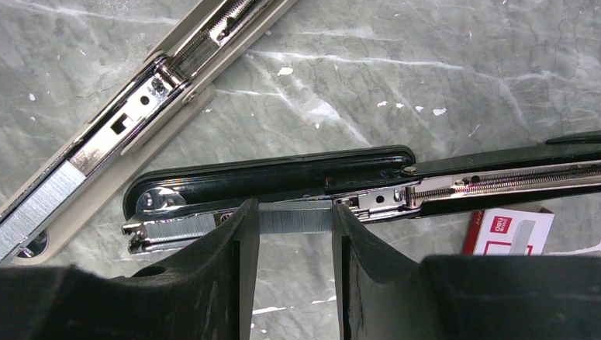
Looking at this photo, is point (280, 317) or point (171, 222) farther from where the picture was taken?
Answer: point (280, 317)
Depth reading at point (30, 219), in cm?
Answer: approximately 16.2 cm
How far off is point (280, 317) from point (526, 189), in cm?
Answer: approximately 15.5 cm
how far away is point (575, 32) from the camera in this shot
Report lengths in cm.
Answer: approximately 16.2 cm
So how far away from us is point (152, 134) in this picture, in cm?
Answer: approximately 16.8 cm
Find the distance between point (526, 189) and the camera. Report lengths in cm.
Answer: approximately 15.6 cm
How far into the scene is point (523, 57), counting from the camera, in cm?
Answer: approximately 16.5 cm
